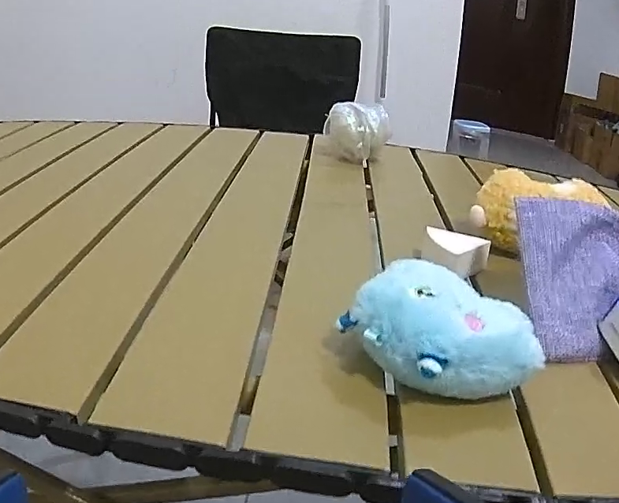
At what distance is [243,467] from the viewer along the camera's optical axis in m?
0.198

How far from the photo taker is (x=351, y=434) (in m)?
0.217

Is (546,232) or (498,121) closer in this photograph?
(546,232)

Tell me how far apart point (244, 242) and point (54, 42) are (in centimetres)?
178.6

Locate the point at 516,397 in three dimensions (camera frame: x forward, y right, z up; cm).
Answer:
(25.9, 9.9, -6.5)

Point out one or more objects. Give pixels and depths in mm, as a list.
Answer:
- small white box (456, 254): 347 mm

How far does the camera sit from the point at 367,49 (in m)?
1.781

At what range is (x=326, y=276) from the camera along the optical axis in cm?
34.5

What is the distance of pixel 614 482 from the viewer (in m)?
0.202

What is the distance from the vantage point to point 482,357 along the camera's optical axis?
9.09 inches

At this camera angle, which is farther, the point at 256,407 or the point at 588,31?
the point at 588,31

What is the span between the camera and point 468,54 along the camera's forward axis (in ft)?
12.797

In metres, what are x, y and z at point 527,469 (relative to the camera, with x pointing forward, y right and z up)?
(0.208, 0.088, -0.081)

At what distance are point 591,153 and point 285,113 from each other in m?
2.877

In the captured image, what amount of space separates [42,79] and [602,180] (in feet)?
9.878

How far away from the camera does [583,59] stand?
3.831m

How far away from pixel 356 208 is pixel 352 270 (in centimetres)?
12.4

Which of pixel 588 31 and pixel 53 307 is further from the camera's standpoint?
pixel 588 31
